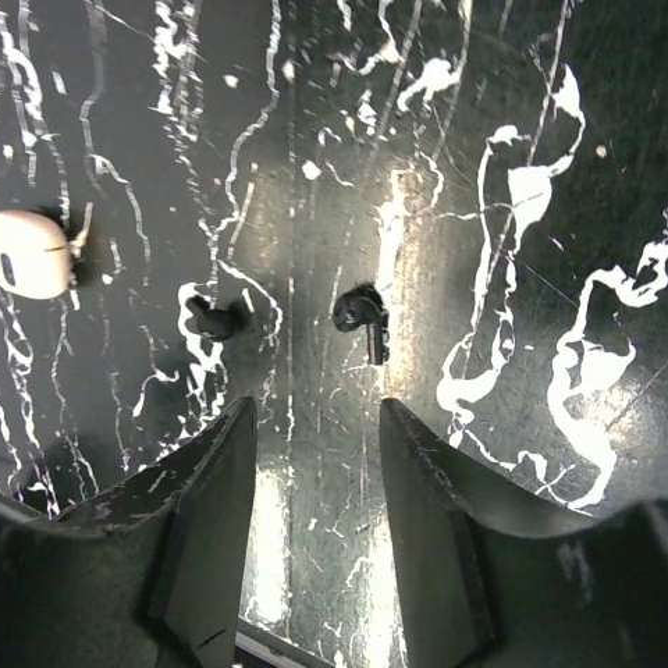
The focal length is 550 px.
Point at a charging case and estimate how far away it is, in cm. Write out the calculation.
Position in the image: (28, 263)
Opposite edges: (27, 212), (27, 297)
Span in pixels = 297 - 212 = 85 px
Real span ≈ 4.4 cm
Depth = focal length * real span / span in pixels = 550 * 4.4 / 85 = 28.5 cm
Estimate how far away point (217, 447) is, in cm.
10.4
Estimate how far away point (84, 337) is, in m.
0.309
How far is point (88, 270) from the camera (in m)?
0.289
